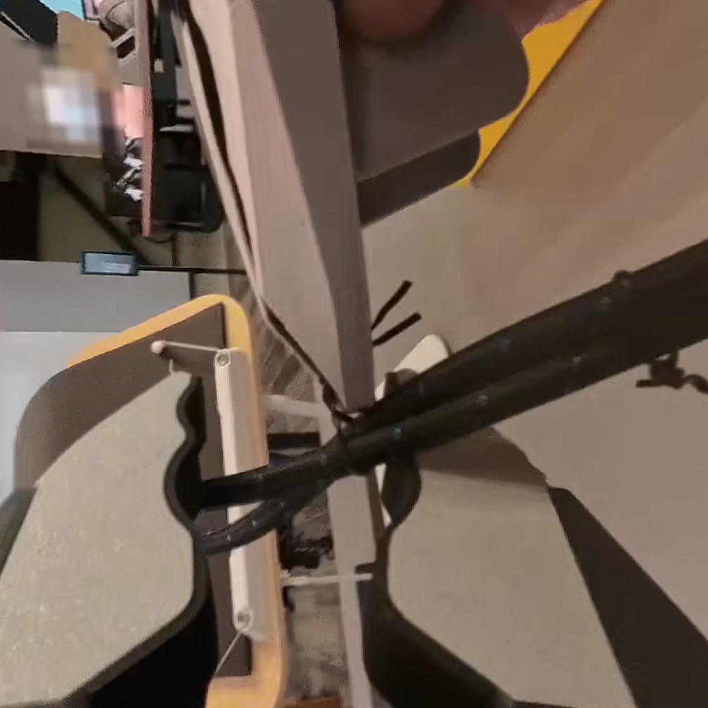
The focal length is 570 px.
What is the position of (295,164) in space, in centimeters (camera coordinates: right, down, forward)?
(-1.0, -2.8, 9.1)

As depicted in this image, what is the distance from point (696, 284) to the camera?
0.082 m

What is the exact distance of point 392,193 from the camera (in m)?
0.132

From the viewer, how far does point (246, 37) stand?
0.089m

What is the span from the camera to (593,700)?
61mm

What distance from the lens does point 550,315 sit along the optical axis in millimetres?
88

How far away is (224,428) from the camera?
1.327ft

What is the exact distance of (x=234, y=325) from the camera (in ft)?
1.509

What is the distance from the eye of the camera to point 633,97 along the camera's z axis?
12.50 inches

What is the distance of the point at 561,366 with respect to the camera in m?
0.089
